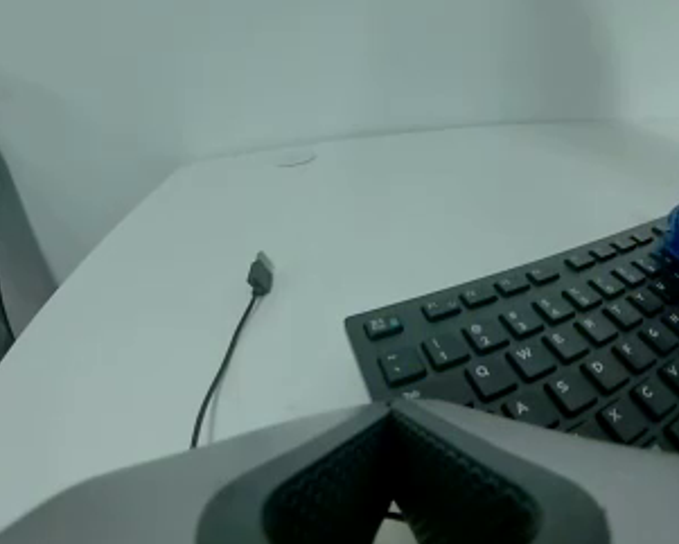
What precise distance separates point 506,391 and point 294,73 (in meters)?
0.52

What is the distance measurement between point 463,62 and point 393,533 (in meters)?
0.59

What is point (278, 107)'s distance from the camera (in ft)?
1.64

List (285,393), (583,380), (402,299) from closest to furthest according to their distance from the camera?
(583,380)
(285,393)
(402,299)

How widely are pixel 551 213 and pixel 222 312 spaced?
26.3cm

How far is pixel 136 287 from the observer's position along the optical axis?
0.829 ft

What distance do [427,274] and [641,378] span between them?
0.13 meters

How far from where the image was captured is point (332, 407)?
0.15m

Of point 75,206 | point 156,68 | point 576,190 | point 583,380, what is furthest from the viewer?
point 75,206

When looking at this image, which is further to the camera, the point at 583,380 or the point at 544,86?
the point at 544,86

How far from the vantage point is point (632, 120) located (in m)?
0.49

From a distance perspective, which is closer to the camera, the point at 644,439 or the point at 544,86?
the point at 644,439

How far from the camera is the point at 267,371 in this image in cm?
17.2

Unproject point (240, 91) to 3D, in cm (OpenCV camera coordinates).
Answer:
(-16.1, -27.6, 48.4)

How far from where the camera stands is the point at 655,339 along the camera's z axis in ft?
0.36

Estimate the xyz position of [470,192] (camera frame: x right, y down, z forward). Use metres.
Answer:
(0.123, -0.074, 0.301)

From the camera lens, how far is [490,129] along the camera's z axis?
483mm

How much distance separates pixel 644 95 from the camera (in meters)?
0.48

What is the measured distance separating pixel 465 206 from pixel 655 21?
66.9cm

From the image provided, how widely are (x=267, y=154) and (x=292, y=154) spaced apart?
4.9 centimetres

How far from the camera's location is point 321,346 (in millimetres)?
180

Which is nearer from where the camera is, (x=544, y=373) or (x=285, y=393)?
(x=544, y=373)

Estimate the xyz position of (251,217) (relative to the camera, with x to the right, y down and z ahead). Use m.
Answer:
(-0.085, -0.051, 0.325)
